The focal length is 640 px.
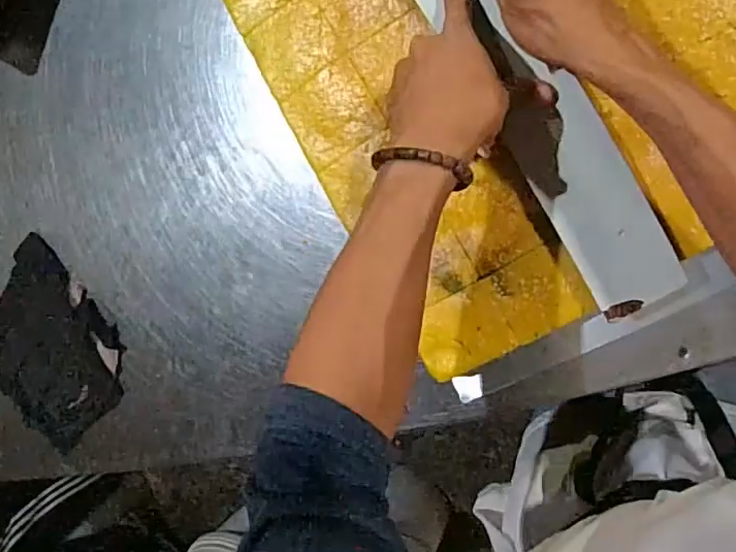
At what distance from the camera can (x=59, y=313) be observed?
0.718 m

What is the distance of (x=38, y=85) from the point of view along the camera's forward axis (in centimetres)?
67.5

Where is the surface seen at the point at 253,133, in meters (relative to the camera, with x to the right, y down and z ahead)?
(-0.110, -0.135, 0.589)

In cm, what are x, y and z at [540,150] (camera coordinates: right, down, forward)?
(12.4, -9.1, 44.2)

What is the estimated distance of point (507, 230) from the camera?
0.484 metres

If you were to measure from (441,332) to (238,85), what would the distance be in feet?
0.983

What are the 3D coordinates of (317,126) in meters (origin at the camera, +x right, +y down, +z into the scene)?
(-0.043, -0.124, 0.521)

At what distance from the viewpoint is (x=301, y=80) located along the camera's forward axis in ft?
1.690

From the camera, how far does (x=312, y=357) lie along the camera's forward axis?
34.5 cm

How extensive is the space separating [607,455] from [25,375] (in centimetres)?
71.5

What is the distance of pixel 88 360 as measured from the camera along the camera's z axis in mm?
716

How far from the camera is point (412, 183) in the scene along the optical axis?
1.165ft

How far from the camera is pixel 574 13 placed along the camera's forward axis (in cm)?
33.6

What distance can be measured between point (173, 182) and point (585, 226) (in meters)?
0.407

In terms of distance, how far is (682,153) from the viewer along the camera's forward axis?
1.039ft
